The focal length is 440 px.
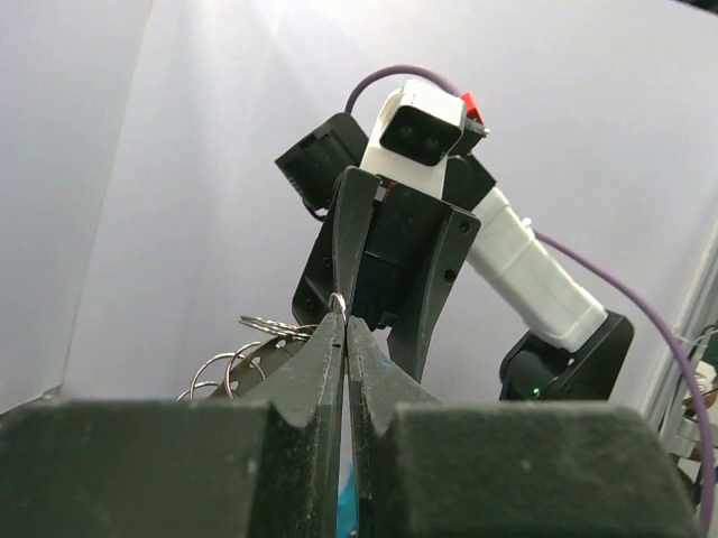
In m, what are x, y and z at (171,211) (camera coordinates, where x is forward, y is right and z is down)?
(0.799, -0.328, -0.112)

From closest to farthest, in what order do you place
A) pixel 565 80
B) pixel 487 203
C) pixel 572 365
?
pixel 487 203 < pixel 572 365 < pixel 565 80

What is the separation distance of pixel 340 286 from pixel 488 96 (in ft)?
1.96

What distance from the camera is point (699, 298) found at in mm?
690

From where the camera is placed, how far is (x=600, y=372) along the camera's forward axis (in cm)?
41.5

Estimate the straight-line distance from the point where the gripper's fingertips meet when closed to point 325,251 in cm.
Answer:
13.0

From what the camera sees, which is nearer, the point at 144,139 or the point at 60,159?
the point at 60,159

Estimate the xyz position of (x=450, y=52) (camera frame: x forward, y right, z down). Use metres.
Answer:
(0.709, 0.162, -0.359)

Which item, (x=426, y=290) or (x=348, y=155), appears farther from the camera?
(x=348, y=155)

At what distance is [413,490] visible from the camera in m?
0.03

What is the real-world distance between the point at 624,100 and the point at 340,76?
0.46 meters

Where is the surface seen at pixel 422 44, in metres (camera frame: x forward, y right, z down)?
(0.713, 0.117, -0.373)

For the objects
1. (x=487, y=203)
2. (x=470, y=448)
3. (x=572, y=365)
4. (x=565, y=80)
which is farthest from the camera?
(x=565, y=80)

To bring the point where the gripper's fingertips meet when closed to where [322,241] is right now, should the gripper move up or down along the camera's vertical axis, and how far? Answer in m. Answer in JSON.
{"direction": "up", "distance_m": 0.038}

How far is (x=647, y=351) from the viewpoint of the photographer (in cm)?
72.3

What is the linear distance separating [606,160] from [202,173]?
26.78 inches

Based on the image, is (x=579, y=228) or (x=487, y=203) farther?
(x=579, y=228)

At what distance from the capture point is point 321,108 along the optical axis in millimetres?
743

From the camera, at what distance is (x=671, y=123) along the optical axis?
683mm

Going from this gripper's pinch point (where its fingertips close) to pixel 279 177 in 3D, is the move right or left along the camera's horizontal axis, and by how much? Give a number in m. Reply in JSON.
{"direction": "left", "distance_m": 0.121}

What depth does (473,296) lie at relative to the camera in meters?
0.74

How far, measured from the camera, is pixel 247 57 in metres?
0.75

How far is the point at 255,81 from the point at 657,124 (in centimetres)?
66.0

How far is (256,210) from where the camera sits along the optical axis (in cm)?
77.5

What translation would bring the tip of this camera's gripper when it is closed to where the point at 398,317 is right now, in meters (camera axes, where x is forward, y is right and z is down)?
(0.144, 0.034, 0.012)

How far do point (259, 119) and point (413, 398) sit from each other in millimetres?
755

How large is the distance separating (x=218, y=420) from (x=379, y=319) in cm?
26.6
